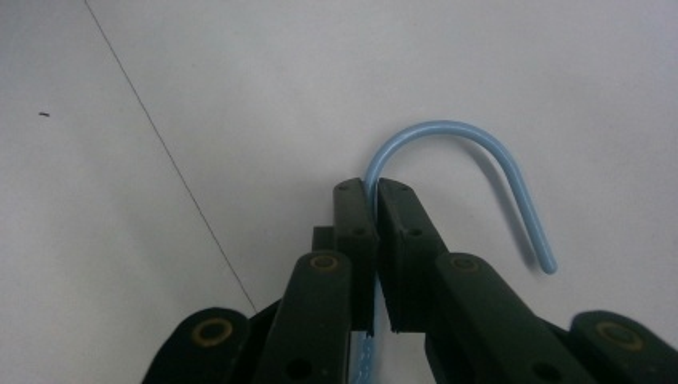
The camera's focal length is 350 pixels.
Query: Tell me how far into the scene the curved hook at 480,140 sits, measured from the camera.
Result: It's roughly 11.0 centimetres from the lens.
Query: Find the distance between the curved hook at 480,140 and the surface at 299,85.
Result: About 6.1 centimetres, straight-line.
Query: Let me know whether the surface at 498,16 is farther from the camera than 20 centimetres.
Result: nope
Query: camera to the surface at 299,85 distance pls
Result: Its depth is about 11.5 centimetres.
